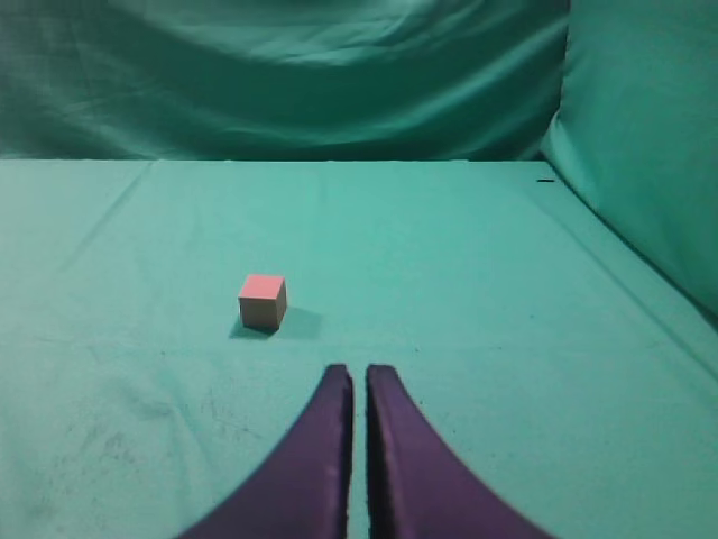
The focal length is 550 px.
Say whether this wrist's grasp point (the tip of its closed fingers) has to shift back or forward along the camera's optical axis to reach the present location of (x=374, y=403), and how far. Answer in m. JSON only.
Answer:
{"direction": "back", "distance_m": 0.024}

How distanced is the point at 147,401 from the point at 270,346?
97mm

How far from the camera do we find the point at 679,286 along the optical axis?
50.7cm

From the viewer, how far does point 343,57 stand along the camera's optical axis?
718mm

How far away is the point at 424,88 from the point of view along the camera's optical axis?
2.434ft

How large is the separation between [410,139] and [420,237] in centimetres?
23.7

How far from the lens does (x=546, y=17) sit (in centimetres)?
70.1

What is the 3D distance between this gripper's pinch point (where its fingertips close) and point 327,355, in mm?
313

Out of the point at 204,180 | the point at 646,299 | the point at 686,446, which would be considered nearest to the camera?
the point at 686,446

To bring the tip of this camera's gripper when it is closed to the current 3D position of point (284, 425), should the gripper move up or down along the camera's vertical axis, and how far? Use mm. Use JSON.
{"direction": "down", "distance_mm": 92}

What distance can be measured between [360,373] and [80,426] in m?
0.193

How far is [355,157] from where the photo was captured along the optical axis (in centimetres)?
79.3

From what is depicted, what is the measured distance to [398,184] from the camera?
0.709m

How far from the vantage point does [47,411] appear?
1.249ft

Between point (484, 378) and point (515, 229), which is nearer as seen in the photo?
point (484, 378)

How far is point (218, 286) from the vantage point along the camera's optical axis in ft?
1.676

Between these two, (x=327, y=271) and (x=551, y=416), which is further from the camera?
(x=327, y=271)

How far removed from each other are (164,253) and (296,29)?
1.099 ft

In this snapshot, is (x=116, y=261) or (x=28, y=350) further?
(x=116, y=261)

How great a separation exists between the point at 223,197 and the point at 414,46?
311mm

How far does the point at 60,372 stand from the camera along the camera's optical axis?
41.4 centimetres

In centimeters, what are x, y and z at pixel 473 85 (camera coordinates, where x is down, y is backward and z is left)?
(-21.9, -74.2, -15.1)

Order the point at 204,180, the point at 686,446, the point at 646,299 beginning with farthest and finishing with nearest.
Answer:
the point at 204,180, the point at 646,299, the point at 686,446

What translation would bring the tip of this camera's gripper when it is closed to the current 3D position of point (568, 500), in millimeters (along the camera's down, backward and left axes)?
(119, -199, -120)

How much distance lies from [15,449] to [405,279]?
327 millimetres

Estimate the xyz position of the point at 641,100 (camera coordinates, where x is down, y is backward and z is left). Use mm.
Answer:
(-146, -547, -275)

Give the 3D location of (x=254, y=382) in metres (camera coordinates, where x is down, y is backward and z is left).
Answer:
(0.097, -0.403, 0.079)
